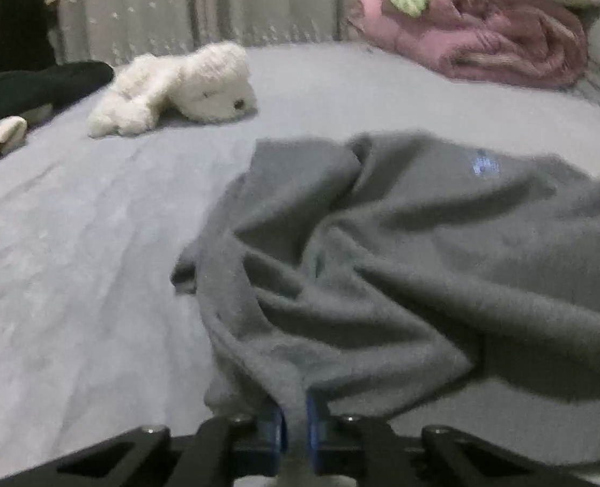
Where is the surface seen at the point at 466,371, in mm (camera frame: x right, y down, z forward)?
(81, 59, 173)

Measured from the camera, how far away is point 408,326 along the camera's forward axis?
17.8 cm

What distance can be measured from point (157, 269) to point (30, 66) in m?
2.393

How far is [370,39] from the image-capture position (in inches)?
51.46

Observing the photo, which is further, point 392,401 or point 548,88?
point 548,88

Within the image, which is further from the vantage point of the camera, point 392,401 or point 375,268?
point 375,268

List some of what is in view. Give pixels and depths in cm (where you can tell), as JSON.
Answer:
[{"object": "bed", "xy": [29, 259], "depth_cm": 28.3}, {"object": "grey sweatshirt", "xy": [429, 270]}]

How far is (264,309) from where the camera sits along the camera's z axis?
0.184 meters

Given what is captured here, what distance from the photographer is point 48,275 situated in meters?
0.262

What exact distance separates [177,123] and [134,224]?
11.42 inches

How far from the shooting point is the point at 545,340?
159 mm

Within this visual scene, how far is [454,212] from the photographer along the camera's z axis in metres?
0.268

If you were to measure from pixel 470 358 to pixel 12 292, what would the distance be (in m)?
0.312

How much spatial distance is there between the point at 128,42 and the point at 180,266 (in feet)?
7.701

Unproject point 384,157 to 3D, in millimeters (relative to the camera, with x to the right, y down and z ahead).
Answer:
(69, -72, 320)

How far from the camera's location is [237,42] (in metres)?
2.136

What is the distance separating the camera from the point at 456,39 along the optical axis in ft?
2.775

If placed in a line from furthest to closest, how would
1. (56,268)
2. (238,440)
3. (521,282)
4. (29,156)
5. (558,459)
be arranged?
1. (29,156)
2. (56,268)
3. (521,282)
4. (558,459)
5. (238,440)
